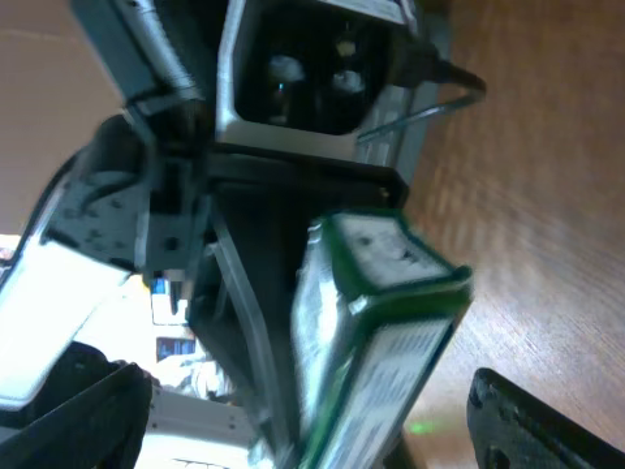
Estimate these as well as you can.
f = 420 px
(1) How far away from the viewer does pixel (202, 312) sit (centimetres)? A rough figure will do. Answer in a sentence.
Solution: Measured from the camera, pixel (202, 312) is 15 cm away.
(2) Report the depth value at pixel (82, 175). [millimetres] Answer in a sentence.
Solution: In camera coordinates, pixel (82, 175) has a depth of 212 mm.
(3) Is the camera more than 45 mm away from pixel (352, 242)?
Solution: Yes.
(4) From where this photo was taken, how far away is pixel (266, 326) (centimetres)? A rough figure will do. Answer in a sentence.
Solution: In camera coordinates, pixel (266, 326) has a depth of 11 cm.
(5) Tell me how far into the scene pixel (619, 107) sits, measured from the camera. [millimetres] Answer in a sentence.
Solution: Seen from the camera, pixel (619, 107) lies at a depth of 263 mm.
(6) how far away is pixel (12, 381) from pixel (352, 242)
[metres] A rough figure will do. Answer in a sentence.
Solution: A string stretched from pixel (352, 242) to pixel (12, 381) would measure 0.34 m.
